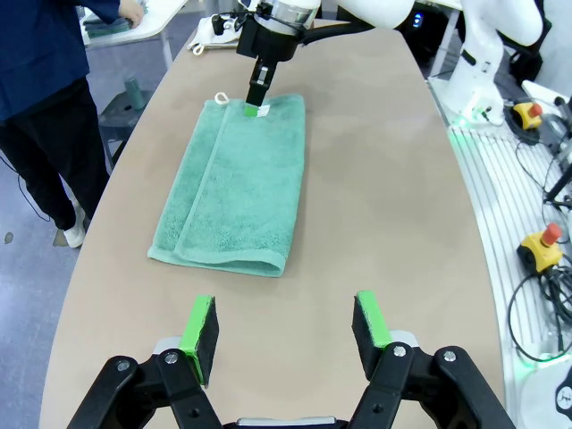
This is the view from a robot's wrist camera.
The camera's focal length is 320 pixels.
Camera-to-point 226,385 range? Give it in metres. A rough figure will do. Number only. 0.33
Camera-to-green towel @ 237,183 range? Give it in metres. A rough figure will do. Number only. 0.48
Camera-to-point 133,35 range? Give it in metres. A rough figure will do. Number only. 0.82
